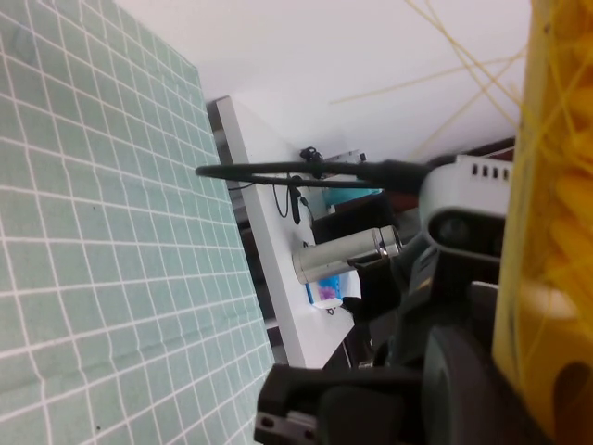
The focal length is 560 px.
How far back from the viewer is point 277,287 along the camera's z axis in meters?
0.865
